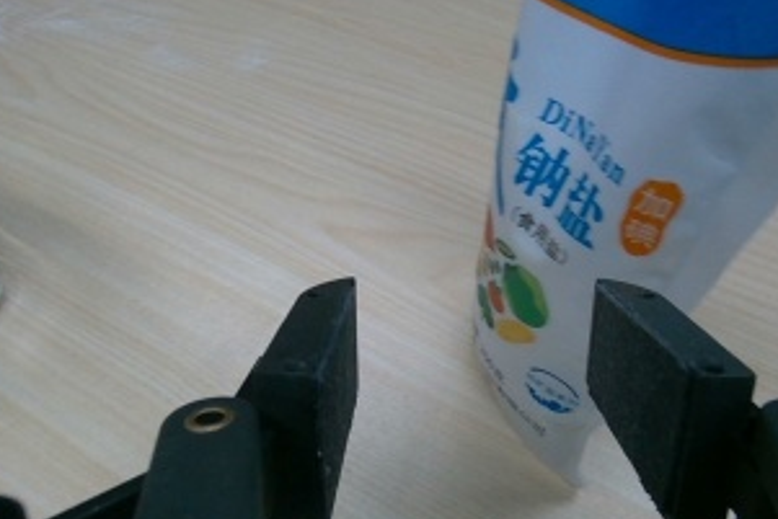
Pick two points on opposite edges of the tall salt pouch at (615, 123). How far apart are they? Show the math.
Real span ≈ 6.5 cm
Endpoints: (512, 46), (756, 228)
Span in pixels = √((756 − 512)² + (228 − 46)²) = 304 px
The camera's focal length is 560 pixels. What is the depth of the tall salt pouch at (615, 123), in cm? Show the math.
Distance from the camera = focal length × real span ÷ span in pixels = 560 × 6.5 ÷ 304 = 12.0 cm
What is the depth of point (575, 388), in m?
0.159
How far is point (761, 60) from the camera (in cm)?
8.7
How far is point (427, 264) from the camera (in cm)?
25.5
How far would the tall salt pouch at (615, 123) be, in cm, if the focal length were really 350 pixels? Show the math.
Distance from the camera = focal length × real span ÷ span in pixels = 350 × 6.5 ÷ 304 = 7.5 cm
